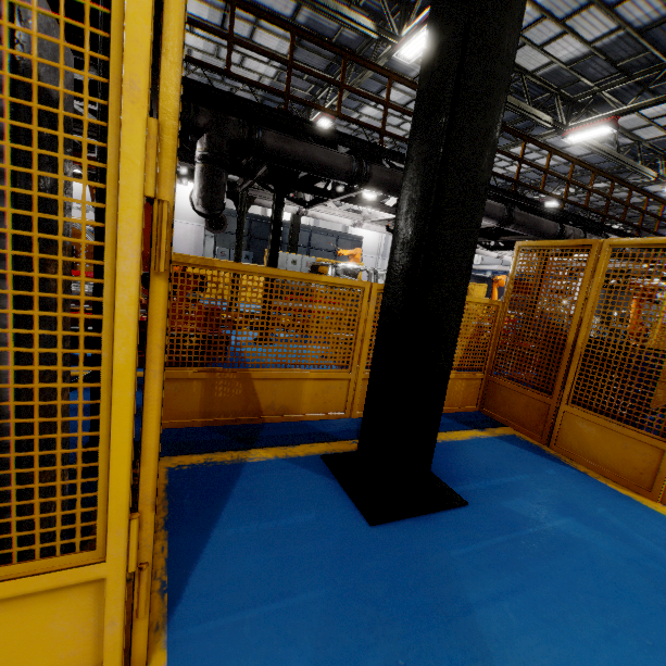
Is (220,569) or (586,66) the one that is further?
(586,66)

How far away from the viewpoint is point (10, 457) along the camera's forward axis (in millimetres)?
1054

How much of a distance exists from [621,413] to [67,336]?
4.67 m

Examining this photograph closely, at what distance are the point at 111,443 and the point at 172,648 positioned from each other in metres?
0.96

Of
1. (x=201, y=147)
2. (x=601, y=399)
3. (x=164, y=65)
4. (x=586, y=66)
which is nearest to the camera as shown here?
(x=164, y=65)

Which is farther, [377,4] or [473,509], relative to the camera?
[377,4]

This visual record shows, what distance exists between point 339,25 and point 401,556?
14.2 metres

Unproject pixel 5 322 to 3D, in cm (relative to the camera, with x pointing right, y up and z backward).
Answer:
(-92, 3, -99)

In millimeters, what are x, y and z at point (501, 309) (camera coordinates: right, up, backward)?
(2164, 304, -4449)

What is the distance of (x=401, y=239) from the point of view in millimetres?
2395

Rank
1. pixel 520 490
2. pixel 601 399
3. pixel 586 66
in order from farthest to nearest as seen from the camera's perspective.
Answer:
pixel 586 66
pixel 601 399
pixel 520 490

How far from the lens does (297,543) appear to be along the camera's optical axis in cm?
196

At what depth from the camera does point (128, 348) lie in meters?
1.01

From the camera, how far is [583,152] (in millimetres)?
17144

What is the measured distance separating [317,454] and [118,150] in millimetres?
2578

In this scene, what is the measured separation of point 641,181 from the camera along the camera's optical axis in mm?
17050

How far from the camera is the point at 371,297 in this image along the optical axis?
3.62 m

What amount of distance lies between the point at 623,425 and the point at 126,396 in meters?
4.03

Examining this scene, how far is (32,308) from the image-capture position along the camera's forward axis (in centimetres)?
109

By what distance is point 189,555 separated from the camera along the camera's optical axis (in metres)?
1.79

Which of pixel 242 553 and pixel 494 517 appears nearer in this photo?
pixel 242 553

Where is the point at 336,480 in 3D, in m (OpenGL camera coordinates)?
(0.02, -1.12, -2.62)

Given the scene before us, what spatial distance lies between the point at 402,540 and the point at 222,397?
1.95 m
